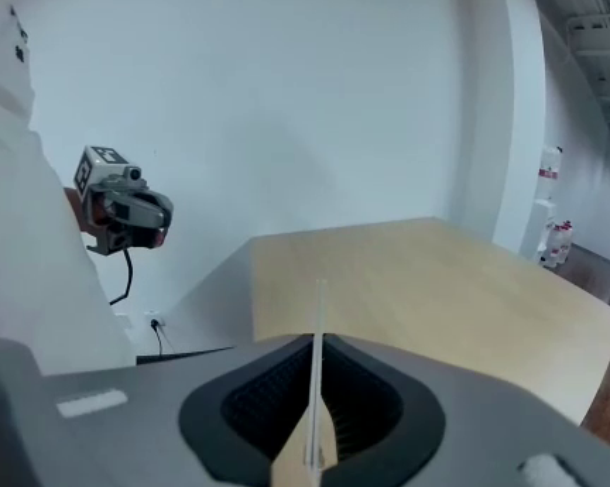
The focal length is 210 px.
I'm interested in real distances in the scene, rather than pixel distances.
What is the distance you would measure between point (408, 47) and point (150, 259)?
1586 millimetres

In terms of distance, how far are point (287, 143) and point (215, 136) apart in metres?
0.290

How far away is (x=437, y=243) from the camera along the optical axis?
788 mm

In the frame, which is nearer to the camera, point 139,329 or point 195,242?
point 195,242

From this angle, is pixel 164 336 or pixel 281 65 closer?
pixel 281 65

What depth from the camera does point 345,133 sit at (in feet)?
2.776

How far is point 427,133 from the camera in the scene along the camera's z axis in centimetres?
91.6

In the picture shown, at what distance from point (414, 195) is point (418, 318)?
81.1cm

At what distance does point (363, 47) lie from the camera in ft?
2.290

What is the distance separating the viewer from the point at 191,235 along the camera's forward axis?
88.2 centimetres

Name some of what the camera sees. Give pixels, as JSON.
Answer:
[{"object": "card", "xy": [317, 360]}]

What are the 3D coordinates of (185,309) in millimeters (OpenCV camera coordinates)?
(-621, 348, 1020)

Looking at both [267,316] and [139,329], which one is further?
[139,329]

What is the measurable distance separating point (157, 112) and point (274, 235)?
0.707 m

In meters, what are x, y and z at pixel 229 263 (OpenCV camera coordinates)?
(-0.352, 0.094, 0.971)

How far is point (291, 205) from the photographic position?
926 millimetres

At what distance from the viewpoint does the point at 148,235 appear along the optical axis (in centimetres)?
32.2

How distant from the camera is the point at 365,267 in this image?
65.5 centimetres
